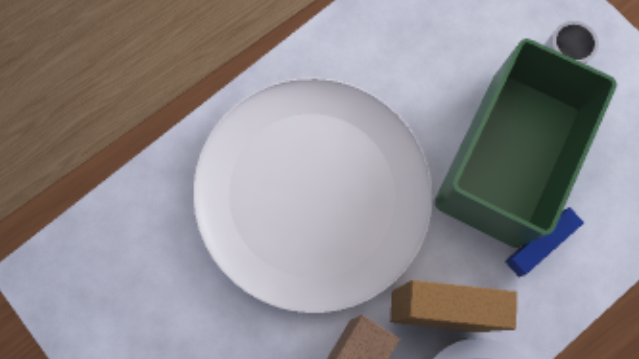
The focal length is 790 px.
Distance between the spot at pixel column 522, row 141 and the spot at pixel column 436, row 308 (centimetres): 23.1
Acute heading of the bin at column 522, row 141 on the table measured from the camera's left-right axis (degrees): 63
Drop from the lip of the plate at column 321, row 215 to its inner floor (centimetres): 1.5
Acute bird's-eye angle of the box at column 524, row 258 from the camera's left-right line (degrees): 40
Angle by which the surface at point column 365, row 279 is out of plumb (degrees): 70
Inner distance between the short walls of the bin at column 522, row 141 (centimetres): 14.7
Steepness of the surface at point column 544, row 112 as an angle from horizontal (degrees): 0
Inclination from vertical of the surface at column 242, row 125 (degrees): 70
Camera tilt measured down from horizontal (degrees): 78
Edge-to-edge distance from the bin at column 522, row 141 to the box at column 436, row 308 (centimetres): 5.9
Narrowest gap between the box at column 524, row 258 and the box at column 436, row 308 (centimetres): 4.2
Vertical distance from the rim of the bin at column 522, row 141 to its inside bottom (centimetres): 8.5
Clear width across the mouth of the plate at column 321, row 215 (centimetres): 22.0
